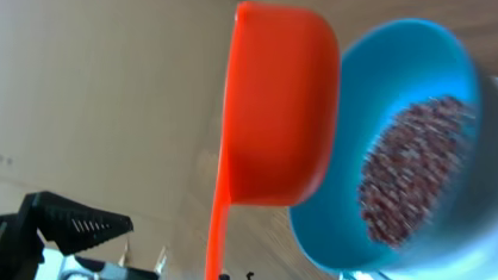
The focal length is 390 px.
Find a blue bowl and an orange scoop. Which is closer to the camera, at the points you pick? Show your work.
Blue bowl: at (409, 63), depth ~ 27.1 cm
Orange scoop: at (281, 81), depth ~ 10.2 cm
Depths: 10.2 < 27.1
Answer: orange scoop
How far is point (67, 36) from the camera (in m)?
0.86
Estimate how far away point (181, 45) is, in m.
0.94
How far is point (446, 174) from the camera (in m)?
0.25
